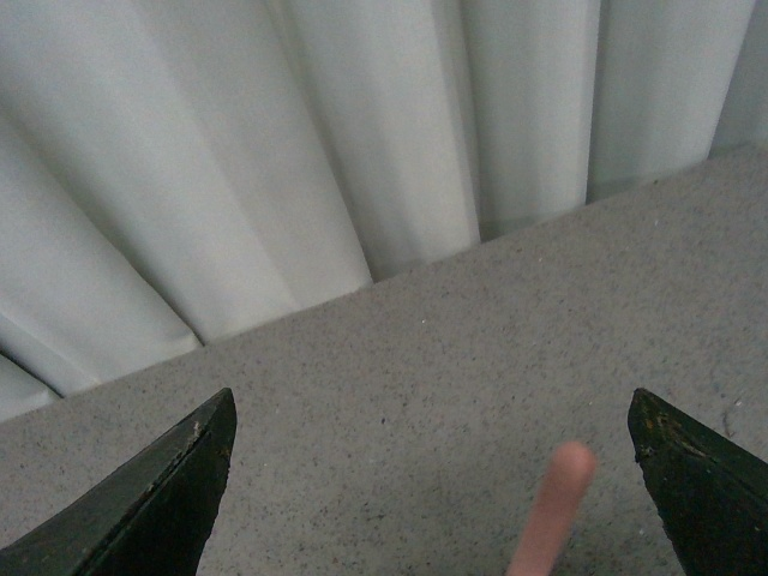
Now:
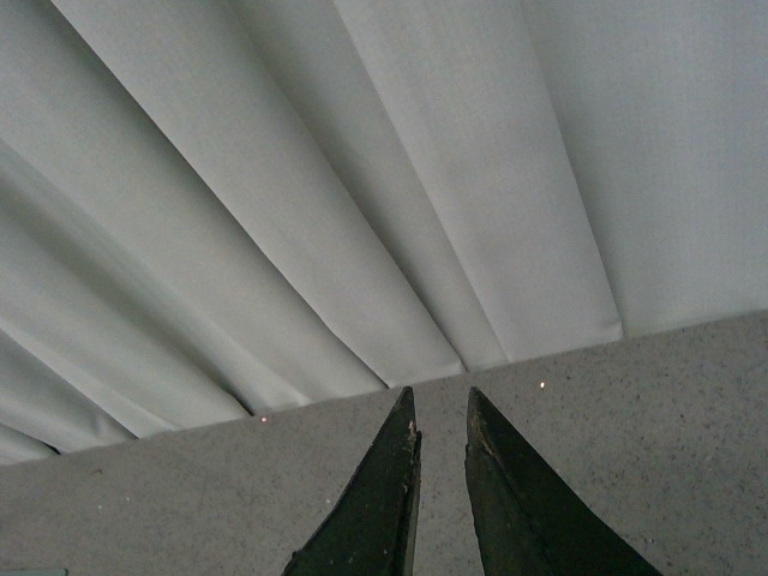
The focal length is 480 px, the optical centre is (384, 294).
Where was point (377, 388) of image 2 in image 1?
out of view
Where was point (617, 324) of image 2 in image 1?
[184, 336]
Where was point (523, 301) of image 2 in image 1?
[66, 324]
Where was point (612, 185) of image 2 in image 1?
[121, 211]
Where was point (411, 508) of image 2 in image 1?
on the gripper
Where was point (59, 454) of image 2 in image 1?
out of view
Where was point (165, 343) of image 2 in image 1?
out of view
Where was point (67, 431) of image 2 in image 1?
out of view
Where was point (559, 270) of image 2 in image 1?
[87, 291]
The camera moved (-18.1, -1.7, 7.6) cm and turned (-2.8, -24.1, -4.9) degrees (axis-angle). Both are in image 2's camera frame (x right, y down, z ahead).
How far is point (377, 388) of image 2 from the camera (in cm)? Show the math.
Same point in image 1: out of view, so can't triangulate
Estimated depth ≈ 47.6 cm
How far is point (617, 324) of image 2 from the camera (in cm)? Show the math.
Same point in image 1: (184, 336)
Lens distortion: small
Corrected for the turn = (184, 336) rotated by (2.8, 24.1, 4.9) degrees = (395, 302)
Disparity in x = 395 - 617 = -222 px
Pixels from centre = 395 - 384 = 11 px
Depth = (focal length * move right - pixels from centre * move ahead) / disparity = (480 * (-18.1) - 11 * 7.6) / (-222) = (-8688 - 83.6) / (-222) = -8771.6 / (-222) = 39.5 cm
